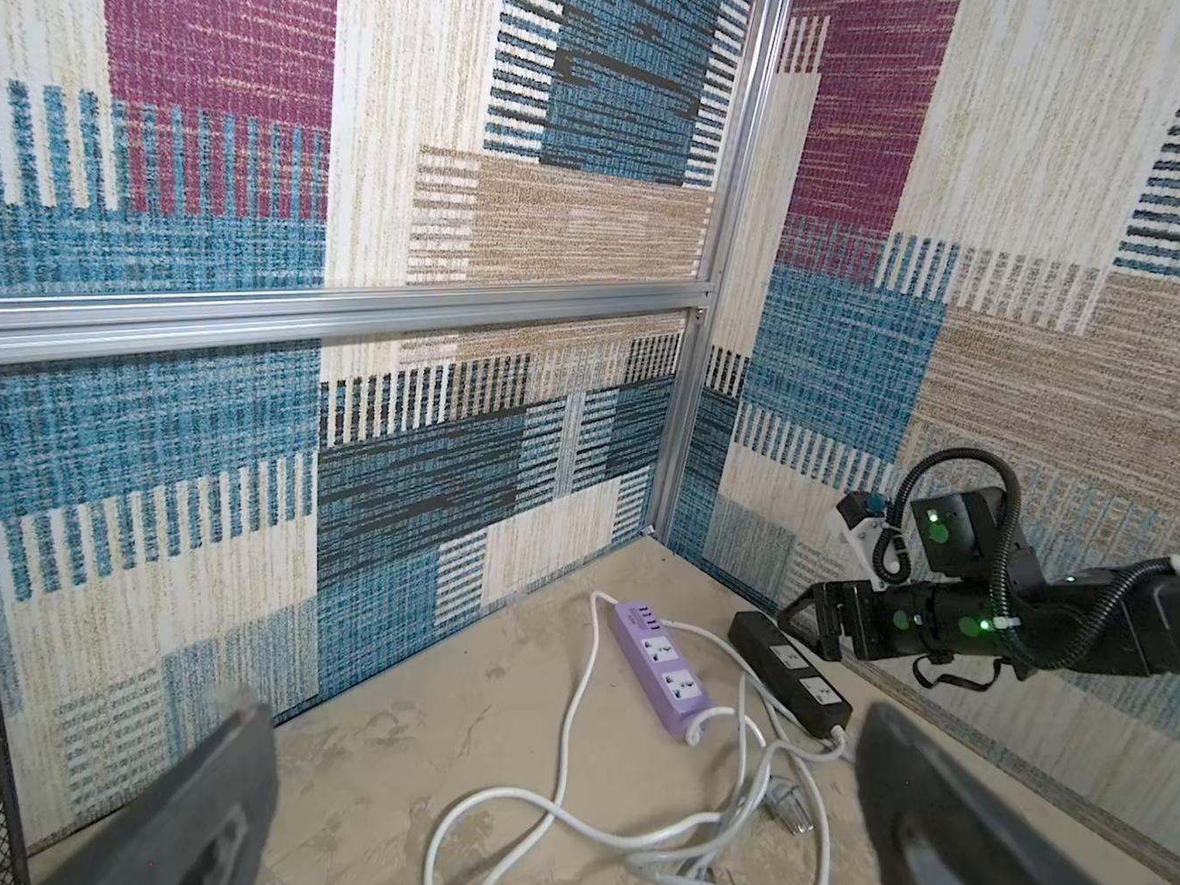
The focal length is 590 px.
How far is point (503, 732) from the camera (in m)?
0.586
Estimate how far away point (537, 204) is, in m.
0.596
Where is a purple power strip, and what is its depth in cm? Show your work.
Position in the image: (677, 696)
Edges: (623, 602), (690, 719)
Apparent size = sqrt((690 - 623)^2 + (719 - 602)^2) = 135 px
True size: about 15.5 cm
Distance from the camera = focal length * true size / apparent size = 590 * 15.5 / 135 = 67.7 cm
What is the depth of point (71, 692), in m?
0.416
